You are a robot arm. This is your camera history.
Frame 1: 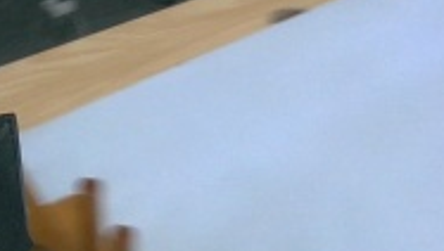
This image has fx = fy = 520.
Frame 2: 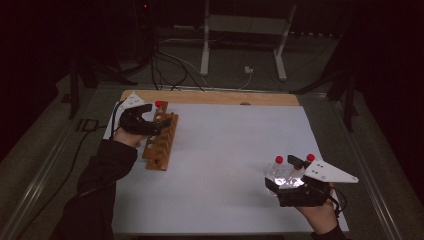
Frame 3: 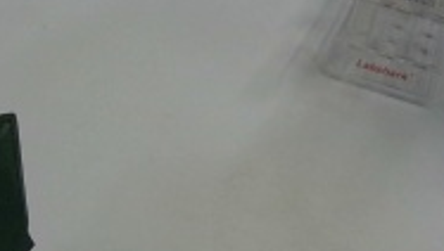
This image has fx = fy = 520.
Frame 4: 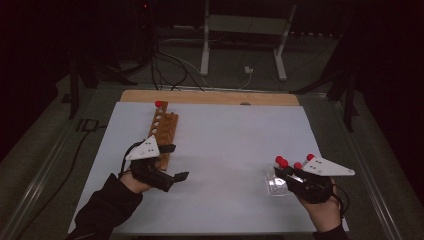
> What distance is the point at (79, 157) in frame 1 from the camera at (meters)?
0.323 m
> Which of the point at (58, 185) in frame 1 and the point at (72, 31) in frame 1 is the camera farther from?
The point at (72, 31) in frame 1
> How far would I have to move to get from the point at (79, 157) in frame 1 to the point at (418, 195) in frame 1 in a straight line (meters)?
0.217 m
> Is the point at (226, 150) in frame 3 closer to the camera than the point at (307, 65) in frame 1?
Yes
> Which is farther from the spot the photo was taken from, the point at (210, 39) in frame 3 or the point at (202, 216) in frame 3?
The point at (210, 39) in frame 3
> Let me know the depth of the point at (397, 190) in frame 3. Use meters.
0.314 m
